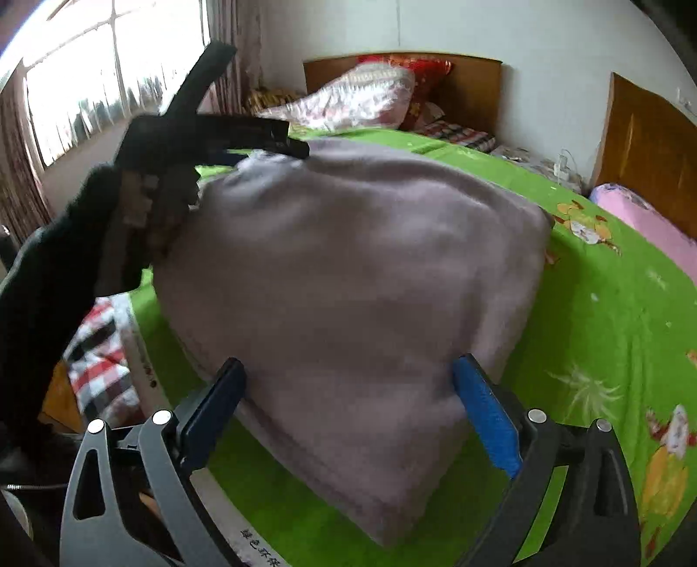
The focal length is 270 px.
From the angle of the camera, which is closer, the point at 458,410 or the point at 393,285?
the point at 458,410

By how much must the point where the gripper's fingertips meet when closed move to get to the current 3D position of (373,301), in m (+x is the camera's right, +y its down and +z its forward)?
(0.010, -0.031, 0.000)

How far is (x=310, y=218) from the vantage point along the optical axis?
6.53 inches

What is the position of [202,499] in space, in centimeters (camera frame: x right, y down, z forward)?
(-7.5, 10.7, 9.1)

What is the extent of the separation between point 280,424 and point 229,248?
10.8 centimetres

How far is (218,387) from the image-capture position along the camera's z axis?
0.08 m

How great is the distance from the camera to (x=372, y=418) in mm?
96

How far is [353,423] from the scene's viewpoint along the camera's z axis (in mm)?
95

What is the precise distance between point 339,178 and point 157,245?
150mm

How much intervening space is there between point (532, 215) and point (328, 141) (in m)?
0.21

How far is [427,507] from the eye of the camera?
0.301ft

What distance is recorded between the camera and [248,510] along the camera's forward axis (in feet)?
0.29

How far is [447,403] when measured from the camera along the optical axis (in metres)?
0.10

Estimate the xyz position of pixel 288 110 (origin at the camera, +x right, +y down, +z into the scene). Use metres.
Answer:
(-0.345, -1.023, 1.270)

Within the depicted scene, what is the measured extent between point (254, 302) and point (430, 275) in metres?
0.09

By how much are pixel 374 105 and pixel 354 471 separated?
1.26 m

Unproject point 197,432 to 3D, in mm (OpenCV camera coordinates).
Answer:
(-46, 44, 65)

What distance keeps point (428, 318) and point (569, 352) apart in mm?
122

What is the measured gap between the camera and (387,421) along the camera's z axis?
3.71 inches

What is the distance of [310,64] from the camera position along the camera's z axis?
1.51 meters

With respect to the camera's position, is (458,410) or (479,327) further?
(479,327)

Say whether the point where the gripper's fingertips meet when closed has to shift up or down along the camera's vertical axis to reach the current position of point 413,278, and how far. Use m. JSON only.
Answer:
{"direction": "up", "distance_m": 0.042}

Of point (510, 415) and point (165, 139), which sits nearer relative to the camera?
point (510, 415)

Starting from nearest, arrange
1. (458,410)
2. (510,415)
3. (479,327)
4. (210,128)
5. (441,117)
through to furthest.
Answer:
(510,415)
(458,410)
(479,327)
(210,128)
(441,117)

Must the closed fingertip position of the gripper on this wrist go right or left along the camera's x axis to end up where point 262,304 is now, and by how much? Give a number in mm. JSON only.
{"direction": "left", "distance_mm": 44}

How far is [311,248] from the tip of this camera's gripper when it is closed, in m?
0.07

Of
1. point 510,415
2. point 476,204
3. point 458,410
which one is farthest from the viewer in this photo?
point 476,204
